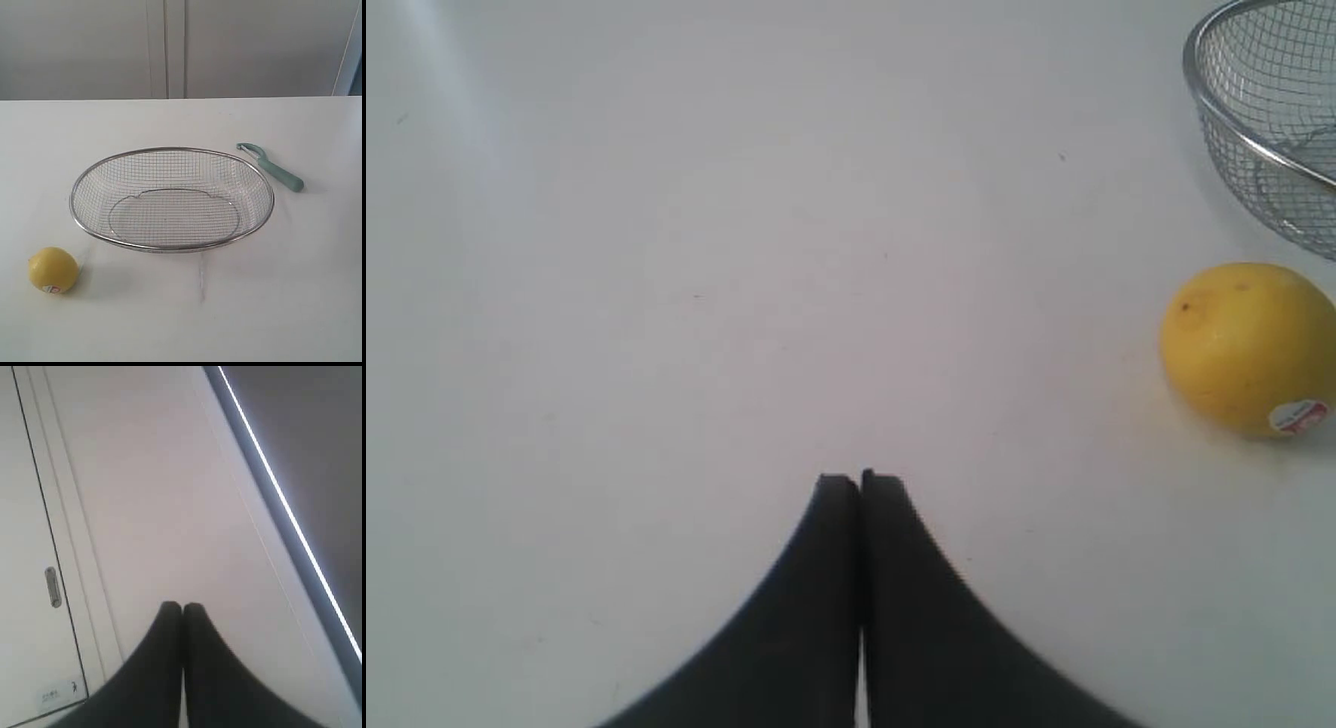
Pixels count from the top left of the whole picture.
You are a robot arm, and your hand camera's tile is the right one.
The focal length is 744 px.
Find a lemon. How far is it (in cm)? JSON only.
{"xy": [1250, 346], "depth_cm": 23.0}
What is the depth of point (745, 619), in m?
0.077
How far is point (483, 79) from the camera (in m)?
0.461
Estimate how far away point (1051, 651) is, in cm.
21.5
